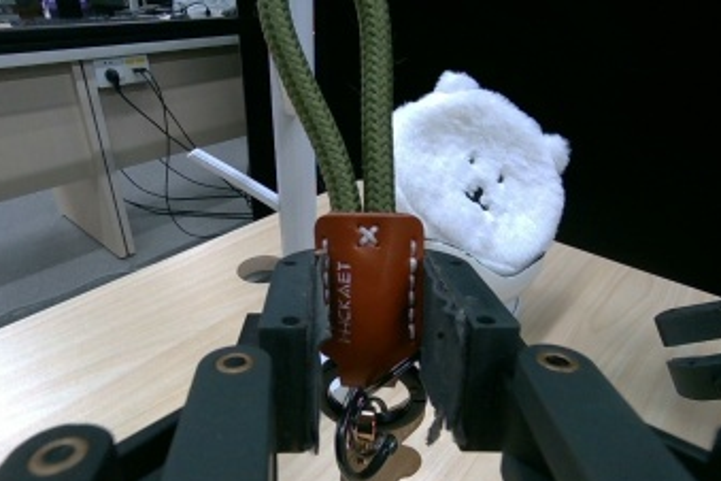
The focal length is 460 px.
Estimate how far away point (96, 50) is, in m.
1.03
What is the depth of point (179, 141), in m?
1.61
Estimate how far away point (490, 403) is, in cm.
7.7
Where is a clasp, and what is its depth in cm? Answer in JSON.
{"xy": [364, 433], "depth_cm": 9.5}
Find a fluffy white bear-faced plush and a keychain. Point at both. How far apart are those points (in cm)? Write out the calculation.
Fluffy white bear-faced plush: pixel (479, 181), depth ≈ 32.0 cm
Keychain: pixel (366, 292), depth ≈ 9.8 cm
Gap in the image plane ≈ 11.2 cm
Depth gap = 32.0 − 9.8 = 22.2 cm
Straight-line distance = √(gap in the image plane² + depth gap²) = √(11.2² + 22.2²) = 24.9 cm
